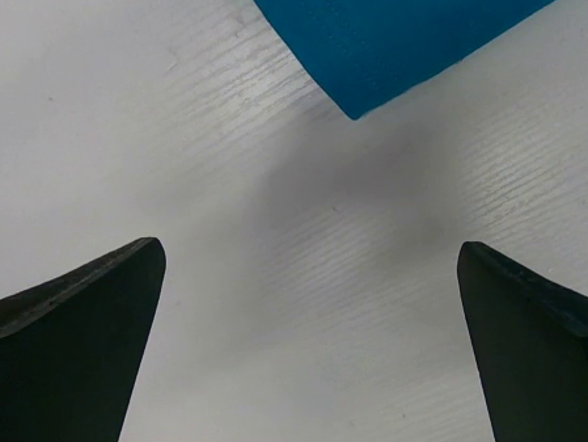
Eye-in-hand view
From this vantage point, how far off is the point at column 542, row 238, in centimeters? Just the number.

19.8

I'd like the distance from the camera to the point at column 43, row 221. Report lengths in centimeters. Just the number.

23.7

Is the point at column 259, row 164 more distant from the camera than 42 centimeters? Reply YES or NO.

NO

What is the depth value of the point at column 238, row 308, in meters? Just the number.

0.232

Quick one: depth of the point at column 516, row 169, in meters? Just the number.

0.192

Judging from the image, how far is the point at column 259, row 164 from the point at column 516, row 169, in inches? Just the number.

4.0

